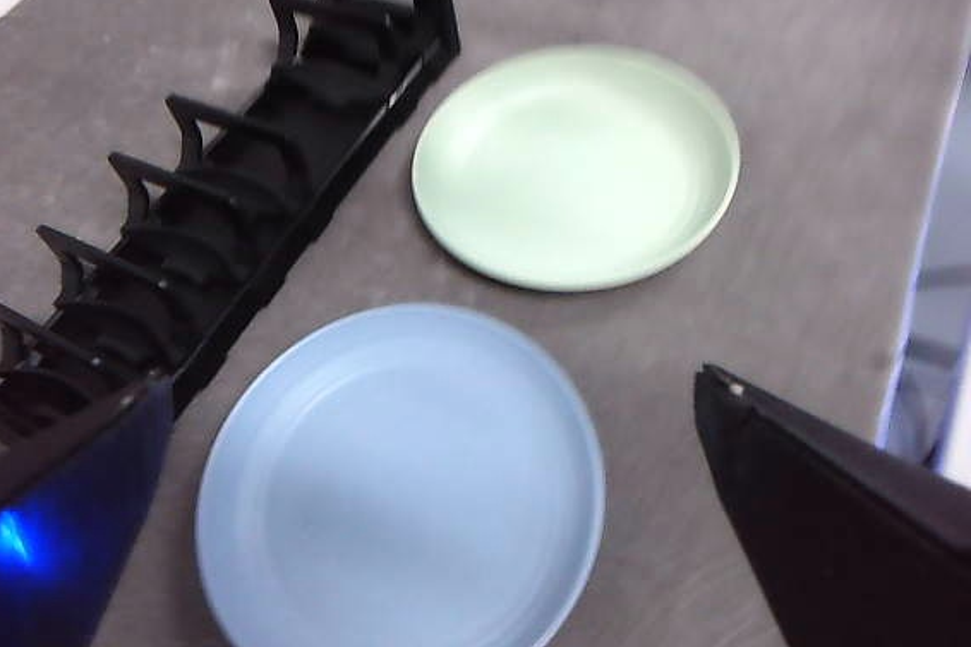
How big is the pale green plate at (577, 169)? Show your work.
Real span: about 20.6 cm
Edges: (412, 169), (738, 169)
Span in pixels = 738 - 412 = 326 px
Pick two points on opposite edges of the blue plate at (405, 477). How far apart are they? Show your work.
Real span: about 20.2 cm
Edges: (205, 476), (603, 476)
Span in pixels = 603 - 205 = 398 px
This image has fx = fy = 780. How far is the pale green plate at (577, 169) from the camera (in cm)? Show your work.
Depth = focal length * real span / span in pixels = 780 * 20.6 / 326 = 49.3 cm
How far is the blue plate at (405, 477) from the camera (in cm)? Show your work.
Depth = focal length * real span / span in pixels = 780 * 20.2 / 398 = 39.6 cm
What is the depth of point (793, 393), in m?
0.40
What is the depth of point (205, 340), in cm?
45.9
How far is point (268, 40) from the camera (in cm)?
66.0
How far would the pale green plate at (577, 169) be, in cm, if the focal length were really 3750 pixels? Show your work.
Depth = focal length * real span / span in pixels = 3750 * 20.6 / 326 = 237.0 cm
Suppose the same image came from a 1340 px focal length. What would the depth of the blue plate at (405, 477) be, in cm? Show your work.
Depth = focal length * real span / span in pixels = 1340 * 20.2 / 398 = 68.0 cm
